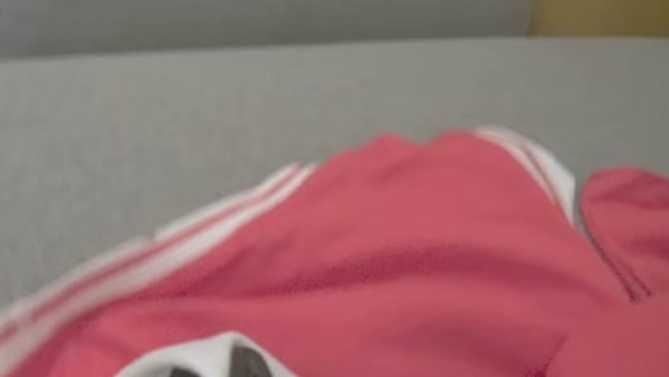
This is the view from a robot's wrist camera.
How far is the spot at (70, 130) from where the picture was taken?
Its depth is about 27.8 centimeters.

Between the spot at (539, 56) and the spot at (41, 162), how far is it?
Best guess: 35.0 centimeters.

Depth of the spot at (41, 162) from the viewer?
Maybe 25.6 centimeters.

